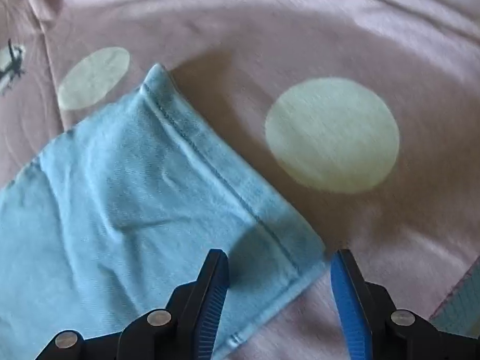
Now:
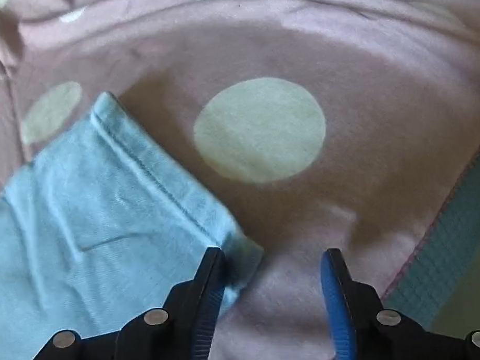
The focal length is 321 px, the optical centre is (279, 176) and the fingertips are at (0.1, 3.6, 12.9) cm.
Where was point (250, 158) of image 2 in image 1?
[325, 166]
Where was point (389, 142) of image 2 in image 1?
[455, 166]
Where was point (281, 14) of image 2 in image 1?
[355, 11]
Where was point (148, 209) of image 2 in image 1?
[200, 194]
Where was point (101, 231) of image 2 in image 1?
[143, 210]
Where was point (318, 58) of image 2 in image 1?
[392, 66]
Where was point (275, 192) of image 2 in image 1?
[348, 204]
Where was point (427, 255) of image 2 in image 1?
[472, 281]
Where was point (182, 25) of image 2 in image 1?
[247, 4]
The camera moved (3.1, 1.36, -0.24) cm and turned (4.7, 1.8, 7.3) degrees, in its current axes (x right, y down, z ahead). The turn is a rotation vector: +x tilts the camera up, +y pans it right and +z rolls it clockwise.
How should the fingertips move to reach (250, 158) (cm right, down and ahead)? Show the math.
In image 1: (325, 166)
Lens distortion: small
Corrected for the turn = (325, 166) rotated by (-4.7, -1.8, -7.3) degrees = (315, 187)
Shift in x = 315 − 250 = 65 px
Pixels from centre = 315 − 279 = 36 px
Depth = (focal length × move right − pixels from centre × move ahead) / shift = (321 × 3.1 − 36 × (-0.24)) / 65 = (995.1 − (-8.64)) / 65 = 1003.74 / 65 = 15.4 cm
Right of the camera = (x − centre x) × depth / focal length = (250 − 279) × 15.4 / 321 = -1.4 cm
Down from the camera = (y − centre y) × depth / focal length = (158 − 176) × 15.4 / 321 = -0.9 cm
Offset = (right, down, depth) − fingertips = (-1.4, -0.9, 15.4) − (0.1, 3.6, 12.9) = (-1.5, -4.5, 2.5) cm
Between the fingers? no
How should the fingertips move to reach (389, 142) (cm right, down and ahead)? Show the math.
In image 1: (455, 166)
Lens distortion: too large to triangulate
Depth ≈ 15.6 cm
Right of the camera ≈ 5.6 cm
Down from the camera ≈ -1.7 cm
Offset = (right, down, depth) − fingertips = (5.6, -1.7, 15.6) − (0.1, 3.6, 12.9) = (5.5, -5.3, 2.7) cm
Between the fingers? no
